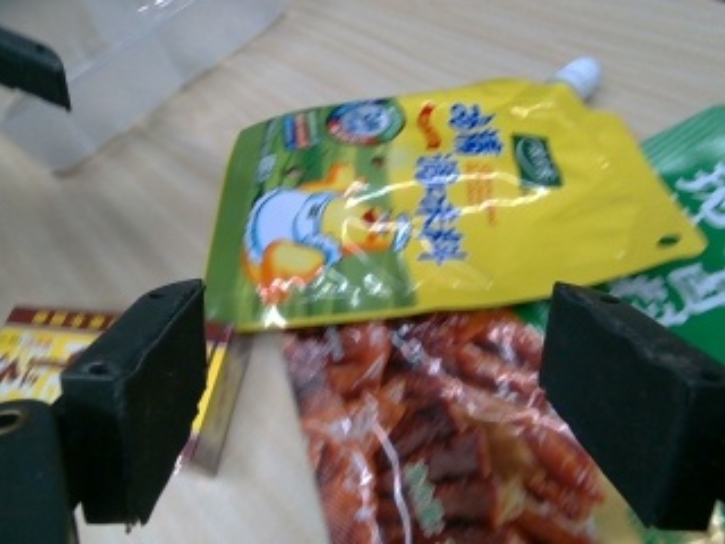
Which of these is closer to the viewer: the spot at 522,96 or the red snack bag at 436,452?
The red snack bag at 436,452.
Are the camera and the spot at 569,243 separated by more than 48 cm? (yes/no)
No.
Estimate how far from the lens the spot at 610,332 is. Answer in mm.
80 mm.
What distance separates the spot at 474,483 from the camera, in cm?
17.0 cm.
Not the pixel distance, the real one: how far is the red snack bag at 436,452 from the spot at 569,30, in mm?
266 mm.
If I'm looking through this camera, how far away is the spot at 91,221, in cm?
28.7 cm.
